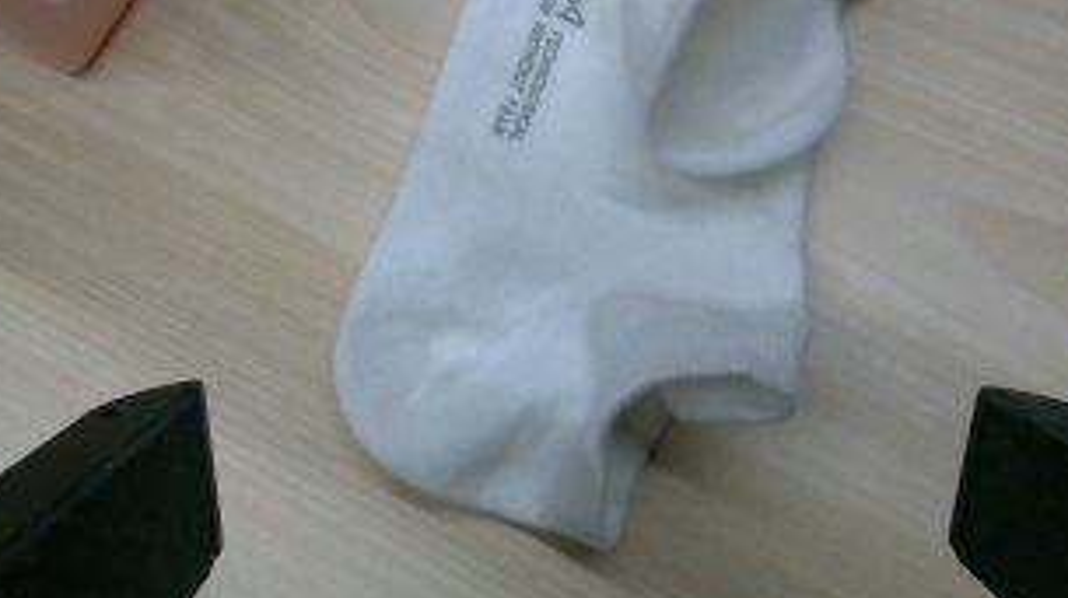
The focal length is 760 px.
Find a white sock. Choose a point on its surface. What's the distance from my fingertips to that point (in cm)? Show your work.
Where the fingertips would meet: pixel (577, 403), depth ≈ 11.2 cm
White sock: pixel (600, 274), depth ≈ 15.9 cm
Ahead = object depth − fingertip depth = 15.9 − 11.2 = 4.7 cm
Right of the fingertips ≈ 0.9 cm
Down from the fingertips ≈ -2.4 cm
Total distance = √(ahead² + right² + down²) = √(4.7² + 0.9² + (-2.4)²) = 5.4 cm
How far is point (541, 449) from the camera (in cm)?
14.9
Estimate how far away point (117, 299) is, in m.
0.170
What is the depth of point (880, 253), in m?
0.153
